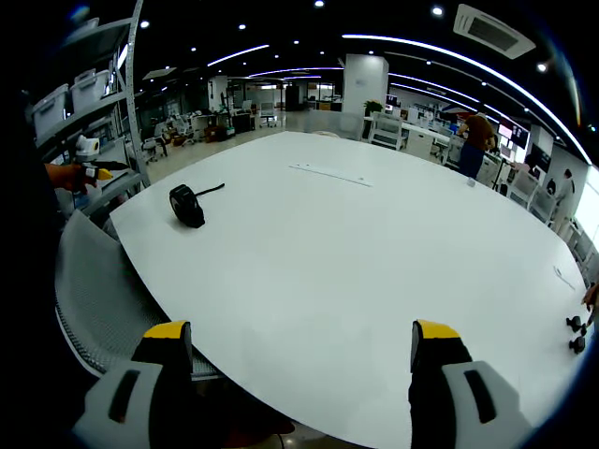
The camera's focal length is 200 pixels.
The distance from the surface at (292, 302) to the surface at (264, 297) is 4.3 cm.
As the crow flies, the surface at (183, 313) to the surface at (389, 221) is 46.2 cm.
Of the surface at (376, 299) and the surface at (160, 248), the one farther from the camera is the surface at (160, 248).
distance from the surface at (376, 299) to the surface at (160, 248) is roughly 43.4 cm
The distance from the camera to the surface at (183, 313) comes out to 24.4 cm.
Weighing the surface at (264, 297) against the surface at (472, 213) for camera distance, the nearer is the surface at (264, 297).
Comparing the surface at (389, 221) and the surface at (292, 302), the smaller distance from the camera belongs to the surface at (292, 302).
